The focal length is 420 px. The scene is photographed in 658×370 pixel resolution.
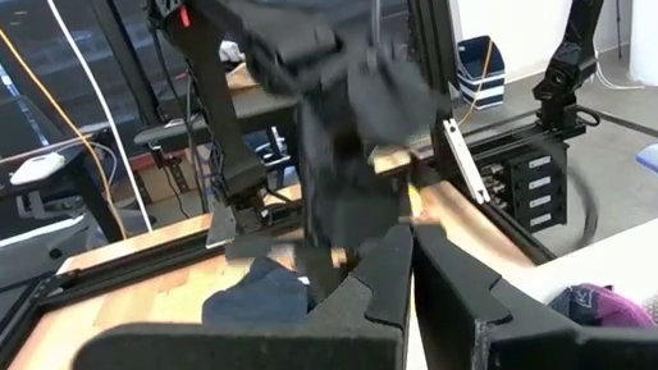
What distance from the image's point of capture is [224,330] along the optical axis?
1.42 inches

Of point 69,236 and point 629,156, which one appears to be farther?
point 69,236

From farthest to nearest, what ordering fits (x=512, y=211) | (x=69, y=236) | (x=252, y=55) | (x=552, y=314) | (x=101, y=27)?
1. (x=69, y=236)
2. (x=101, y=27)
3. (x=512, y=211)
4. (x=252, y=55)
5. (x=552, y=314)

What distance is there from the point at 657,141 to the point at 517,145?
209.4cm

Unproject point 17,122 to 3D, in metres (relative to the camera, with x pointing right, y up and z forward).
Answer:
(-1.985, 0.404, 2.785)

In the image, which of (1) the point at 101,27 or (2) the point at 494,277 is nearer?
(2) the point at 494,277

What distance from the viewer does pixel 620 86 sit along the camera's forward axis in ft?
9.556

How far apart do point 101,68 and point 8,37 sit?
1.679ft

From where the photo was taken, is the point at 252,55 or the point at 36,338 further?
the point at 36,338

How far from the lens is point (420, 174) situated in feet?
2.490

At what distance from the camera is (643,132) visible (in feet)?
7.504

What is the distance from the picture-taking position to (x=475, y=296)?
0.213ft

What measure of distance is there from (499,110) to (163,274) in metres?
2.942

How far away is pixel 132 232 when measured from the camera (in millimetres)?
2386

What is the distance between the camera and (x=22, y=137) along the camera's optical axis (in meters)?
2.773

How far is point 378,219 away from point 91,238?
9.708ft

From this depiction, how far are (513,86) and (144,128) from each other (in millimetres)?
3162

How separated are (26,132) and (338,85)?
125.70 inches

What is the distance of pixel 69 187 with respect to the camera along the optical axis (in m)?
2.180

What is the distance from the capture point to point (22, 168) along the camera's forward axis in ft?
6.334

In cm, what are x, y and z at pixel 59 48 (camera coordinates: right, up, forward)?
(-169.5, 86.7, 271.7)

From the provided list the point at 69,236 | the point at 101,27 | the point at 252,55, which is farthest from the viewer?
the point at 69,236

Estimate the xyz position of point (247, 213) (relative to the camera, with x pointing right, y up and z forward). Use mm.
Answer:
(-137, -48, 722)
